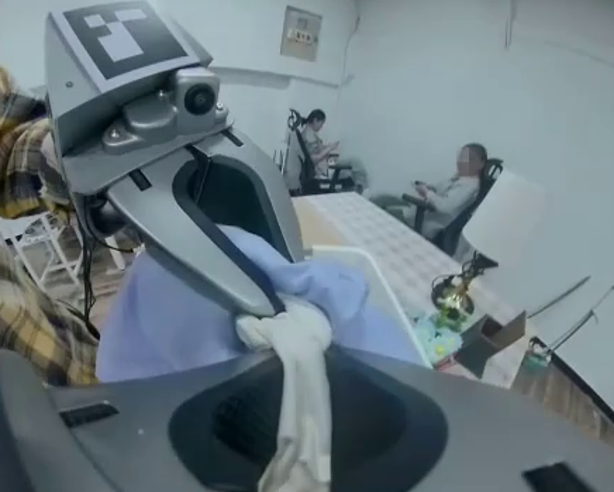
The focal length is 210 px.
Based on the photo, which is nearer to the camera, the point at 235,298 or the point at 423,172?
the point at 235,298

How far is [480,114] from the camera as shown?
0.978 meters

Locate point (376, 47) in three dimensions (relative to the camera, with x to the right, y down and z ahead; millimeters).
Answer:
(594, -1714, 1357)

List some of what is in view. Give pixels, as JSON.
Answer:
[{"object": "blue garment", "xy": [320, 286]}]

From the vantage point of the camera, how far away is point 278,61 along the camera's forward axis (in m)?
1.411

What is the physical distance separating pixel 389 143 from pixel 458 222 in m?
0.954

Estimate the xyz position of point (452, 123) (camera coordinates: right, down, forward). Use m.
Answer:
(1.005, -0.837, 1.154)

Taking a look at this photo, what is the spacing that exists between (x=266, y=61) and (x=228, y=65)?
1.038ft

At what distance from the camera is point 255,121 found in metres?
1.712

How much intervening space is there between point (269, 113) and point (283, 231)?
2.021 meters

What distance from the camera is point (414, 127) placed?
54.92 inches

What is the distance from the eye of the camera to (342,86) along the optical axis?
180.4 centimetres

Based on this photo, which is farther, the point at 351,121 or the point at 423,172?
the point at 351,121

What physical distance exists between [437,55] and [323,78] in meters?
1.047

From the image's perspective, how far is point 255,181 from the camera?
0.123 metres

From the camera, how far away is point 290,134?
75.74 inches

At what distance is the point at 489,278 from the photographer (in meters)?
1.236

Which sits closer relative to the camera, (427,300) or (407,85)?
(427,300)
